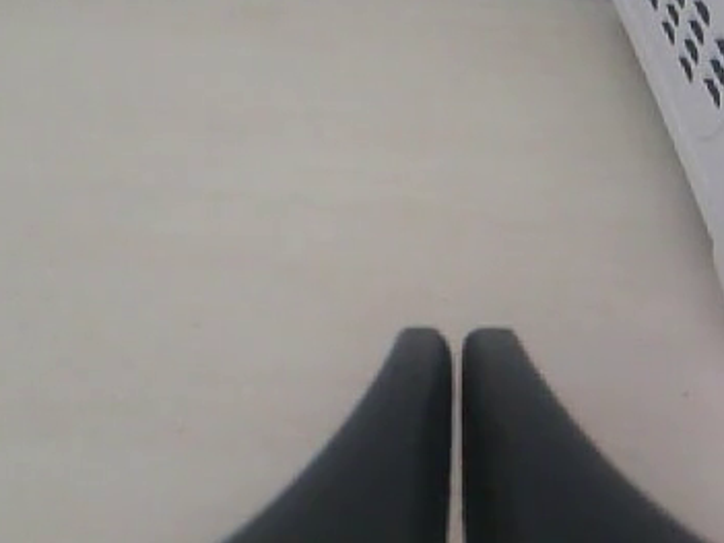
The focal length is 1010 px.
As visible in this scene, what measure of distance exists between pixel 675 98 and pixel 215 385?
0.869 feet

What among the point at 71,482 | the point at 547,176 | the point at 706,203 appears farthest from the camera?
the point at 547,176

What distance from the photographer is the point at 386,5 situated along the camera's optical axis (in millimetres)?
635

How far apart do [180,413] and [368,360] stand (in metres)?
0.069

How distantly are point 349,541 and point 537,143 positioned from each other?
457 millimetres

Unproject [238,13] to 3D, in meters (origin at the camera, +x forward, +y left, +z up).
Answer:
(0.613, 0.075, 0.156)

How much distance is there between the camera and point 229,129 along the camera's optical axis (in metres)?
0.510

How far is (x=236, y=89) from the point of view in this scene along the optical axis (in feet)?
1.776

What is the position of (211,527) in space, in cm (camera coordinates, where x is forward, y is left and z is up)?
(32.9, 4.5, -7.8)

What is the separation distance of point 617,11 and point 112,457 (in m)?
0.449

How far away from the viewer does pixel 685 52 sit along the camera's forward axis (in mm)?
473

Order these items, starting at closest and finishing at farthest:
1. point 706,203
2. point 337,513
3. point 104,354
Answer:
point 337,513
point 104,354
point 706,203

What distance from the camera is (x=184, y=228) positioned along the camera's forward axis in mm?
446

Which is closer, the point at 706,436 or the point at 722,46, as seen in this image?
the point at 706,436

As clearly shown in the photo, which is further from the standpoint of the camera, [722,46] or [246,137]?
[246,137]

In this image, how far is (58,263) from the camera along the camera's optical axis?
1.394 ft

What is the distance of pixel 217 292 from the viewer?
41.5cm

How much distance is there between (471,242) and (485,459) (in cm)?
36.3

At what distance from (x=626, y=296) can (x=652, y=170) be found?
0.343 feet

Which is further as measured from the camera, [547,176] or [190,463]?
[547,176]

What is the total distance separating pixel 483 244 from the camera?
0.445 metres

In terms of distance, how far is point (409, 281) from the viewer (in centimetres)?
42.3

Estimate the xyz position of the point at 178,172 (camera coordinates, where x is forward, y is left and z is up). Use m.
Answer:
(0.479, 0.084, 0.046)
